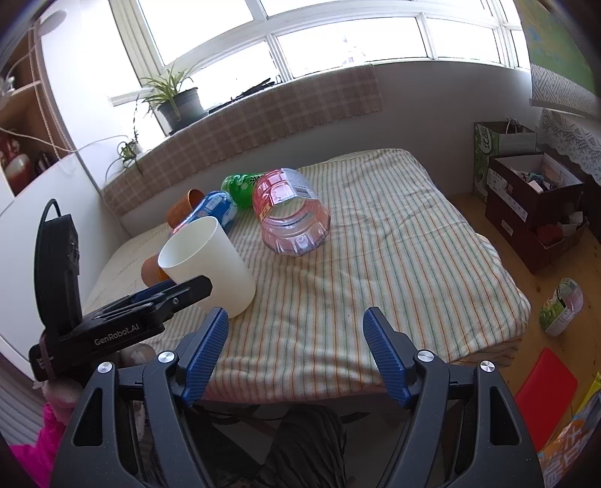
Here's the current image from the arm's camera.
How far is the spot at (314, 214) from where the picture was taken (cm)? Its depth is about 25.8 cm.
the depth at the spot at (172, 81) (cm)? About 50.2 cm.
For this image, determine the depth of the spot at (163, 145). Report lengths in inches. I'd estimate 20.3 in.
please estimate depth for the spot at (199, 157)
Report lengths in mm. Estimated at 545 mm.
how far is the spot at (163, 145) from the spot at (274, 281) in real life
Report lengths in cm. About 53.4 cm apart.
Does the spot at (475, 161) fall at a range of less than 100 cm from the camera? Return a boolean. true
